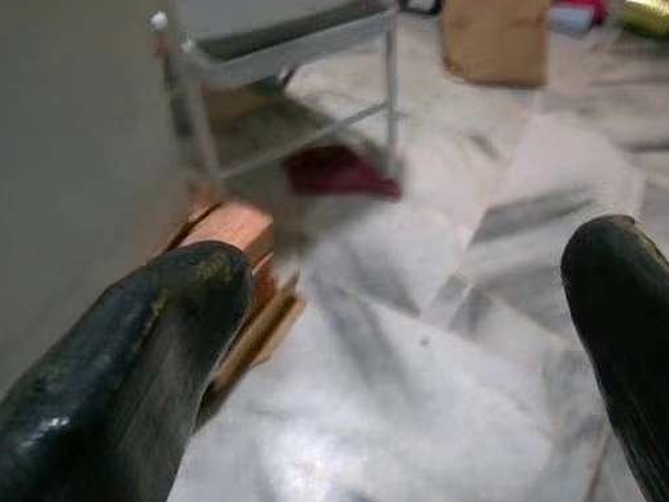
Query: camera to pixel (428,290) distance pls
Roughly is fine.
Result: 992 millimetres
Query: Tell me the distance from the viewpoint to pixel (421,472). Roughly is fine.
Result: 789 millimetres
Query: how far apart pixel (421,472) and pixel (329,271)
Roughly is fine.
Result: 382 millimetres
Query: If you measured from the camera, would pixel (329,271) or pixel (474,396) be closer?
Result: Pixel (474,396)
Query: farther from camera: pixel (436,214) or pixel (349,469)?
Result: Pixel (436,214)
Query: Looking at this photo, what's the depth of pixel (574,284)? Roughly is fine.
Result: 98 millimetres
